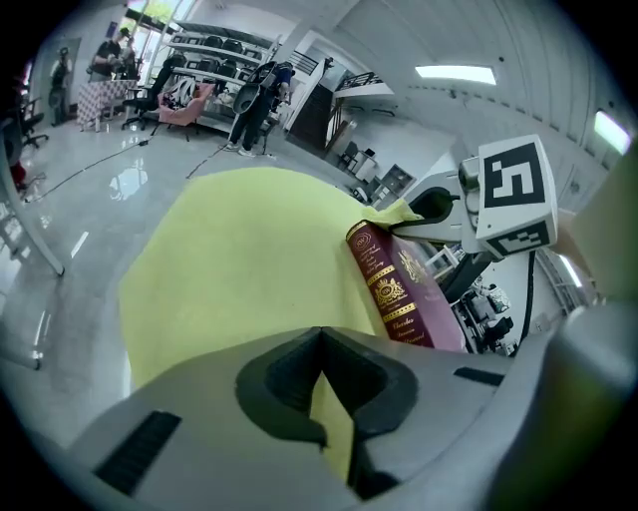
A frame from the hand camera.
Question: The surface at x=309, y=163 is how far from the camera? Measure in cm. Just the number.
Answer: 314.7

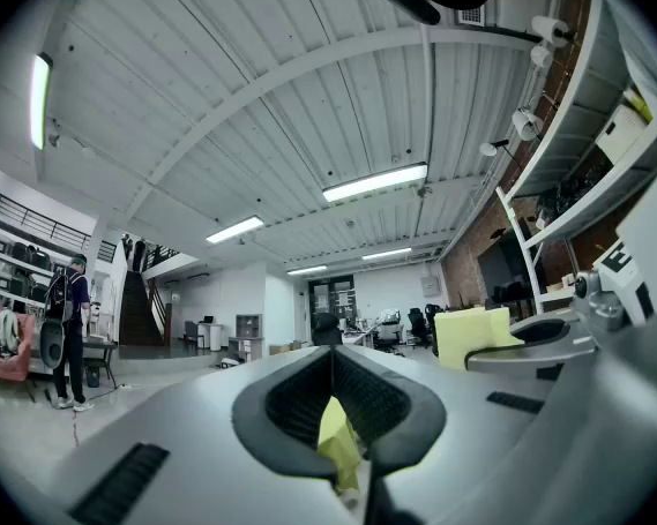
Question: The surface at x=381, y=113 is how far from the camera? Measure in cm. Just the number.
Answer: 131.8

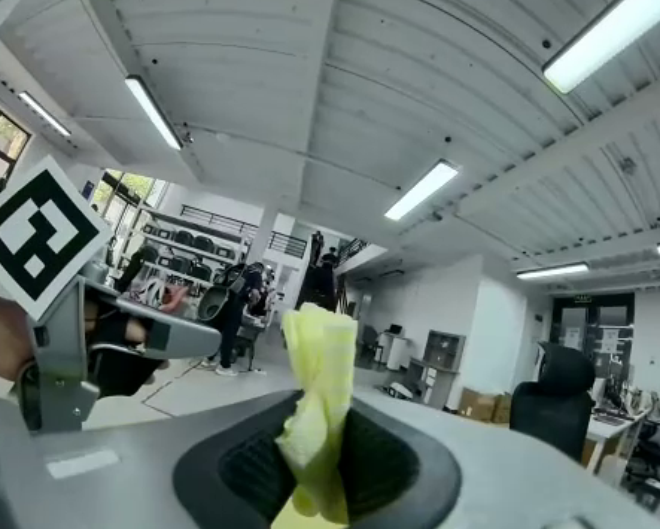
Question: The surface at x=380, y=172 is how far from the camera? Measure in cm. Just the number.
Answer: 255.4

